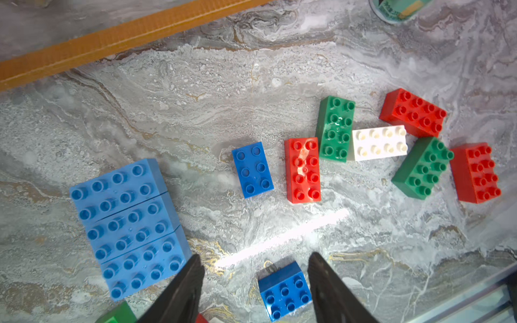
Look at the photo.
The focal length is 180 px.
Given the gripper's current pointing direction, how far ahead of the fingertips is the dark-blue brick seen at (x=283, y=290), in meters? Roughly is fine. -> Approx. 0.05 meters.
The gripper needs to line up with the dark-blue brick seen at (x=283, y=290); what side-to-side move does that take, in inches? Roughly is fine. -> Right by 1 inch.
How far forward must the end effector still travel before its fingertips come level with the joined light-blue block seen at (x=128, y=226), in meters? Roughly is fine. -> Approx. 0.05 meters.
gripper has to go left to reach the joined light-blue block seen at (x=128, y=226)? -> Yes.
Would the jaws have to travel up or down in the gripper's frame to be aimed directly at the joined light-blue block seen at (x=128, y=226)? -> It's down in the gripper's frame.
